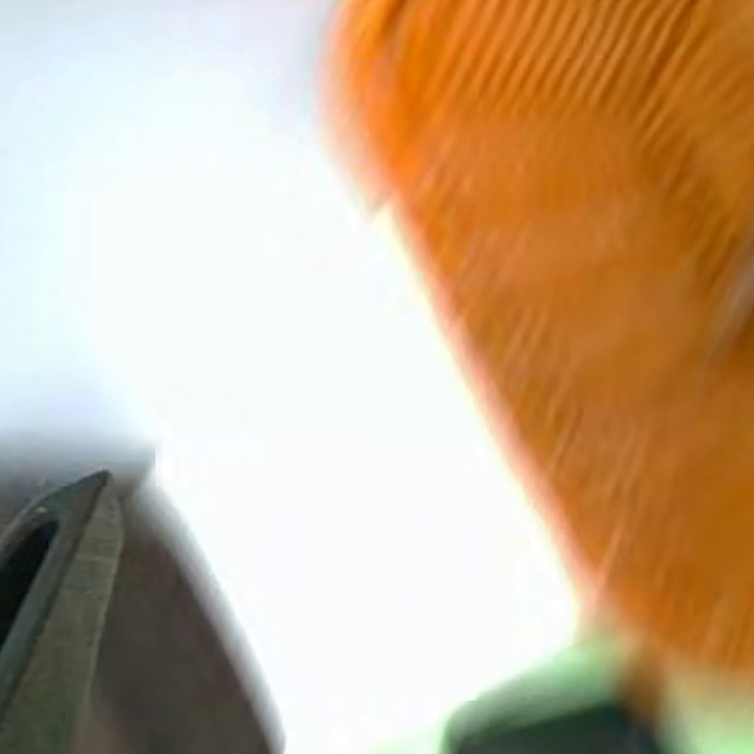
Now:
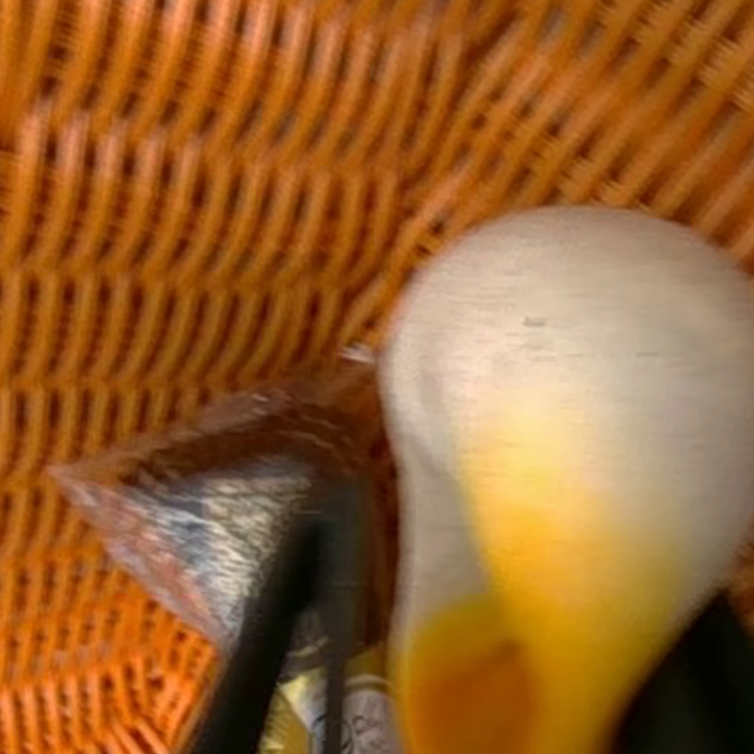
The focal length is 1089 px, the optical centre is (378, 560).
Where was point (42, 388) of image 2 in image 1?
out of view
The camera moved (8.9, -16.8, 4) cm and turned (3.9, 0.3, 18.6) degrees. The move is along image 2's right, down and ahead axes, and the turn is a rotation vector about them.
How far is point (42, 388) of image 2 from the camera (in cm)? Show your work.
Match in image 1: out of view, so can't triangulate
Estimated depth ≈ 17.8 cm
